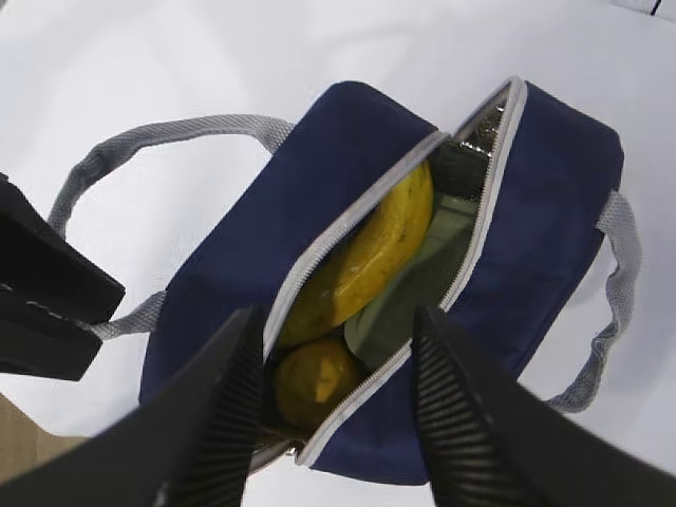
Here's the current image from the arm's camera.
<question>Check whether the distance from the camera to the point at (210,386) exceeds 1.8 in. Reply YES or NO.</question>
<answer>YES</answer>
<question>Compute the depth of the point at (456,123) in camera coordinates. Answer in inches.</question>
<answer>It's roughly 18.5 in from the lens.</answer>
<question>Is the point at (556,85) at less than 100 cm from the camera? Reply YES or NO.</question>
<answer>YES</answer>
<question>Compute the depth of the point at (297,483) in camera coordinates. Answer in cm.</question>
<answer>Roughly 42.4 cm from the viewpoint.</answer>
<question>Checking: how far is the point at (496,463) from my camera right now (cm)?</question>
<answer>The depth is 6.6 cm.</answer>
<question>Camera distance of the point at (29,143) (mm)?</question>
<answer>I'd say 586 mm.</answer>
